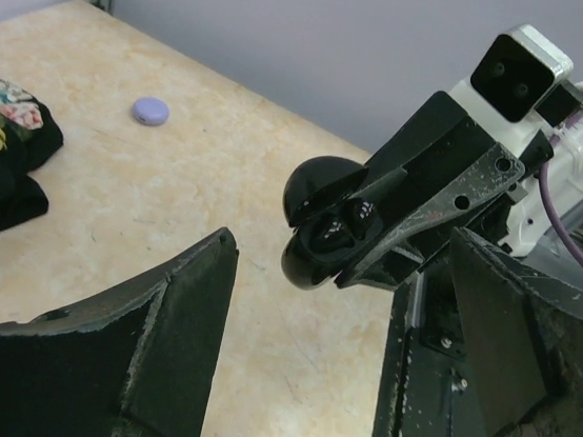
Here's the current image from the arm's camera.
What does the lavender puck measure across? I'd put it at 48 mm.
How much distance separates the camera from the lavender puck? Estimated at 592 mm.
